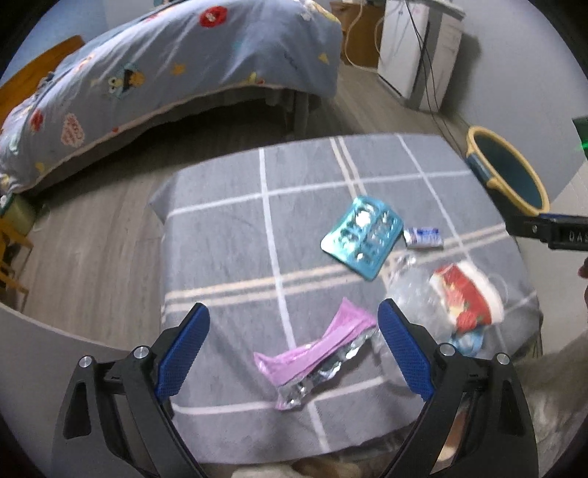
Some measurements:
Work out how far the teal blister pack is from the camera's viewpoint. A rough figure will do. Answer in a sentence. It's roughly 246 mm from the lens.
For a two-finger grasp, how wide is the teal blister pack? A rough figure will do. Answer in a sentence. My estimate is 69 mm.
